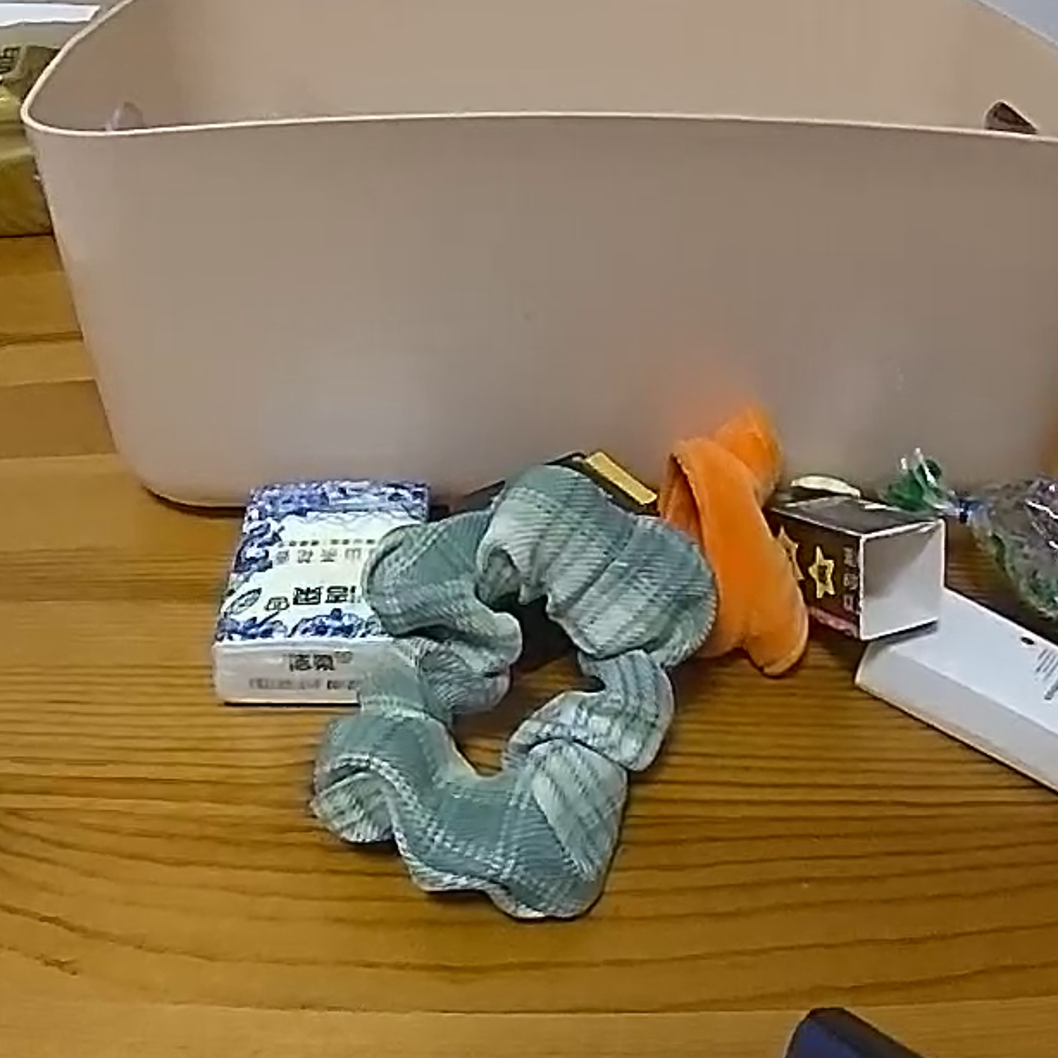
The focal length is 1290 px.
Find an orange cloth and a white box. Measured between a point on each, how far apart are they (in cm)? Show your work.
Orange cloth: pixel (738, 560), depth ~ 29.2 cm
White box: pixel (988, 690), depth ~ 27.5 cm
Offset in the image plane ~ 6.4 cm
Depth offset = 29.2 - 27.5 = 1.7 cm
Distance = sqrt(offset in the image plane**2 + depth offset**2) = sqrt(6.4**2 + 1.7**2) = 6.6 cm
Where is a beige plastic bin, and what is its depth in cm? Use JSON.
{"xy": [591, 276], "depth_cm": 28.9}
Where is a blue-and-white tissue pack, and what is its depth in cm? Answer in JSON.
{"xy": [316, 612], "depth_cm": 29.6}
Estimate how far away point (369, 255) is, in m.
0.290
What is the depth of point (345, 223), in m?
0.284
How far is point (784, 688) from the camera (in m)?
0.303
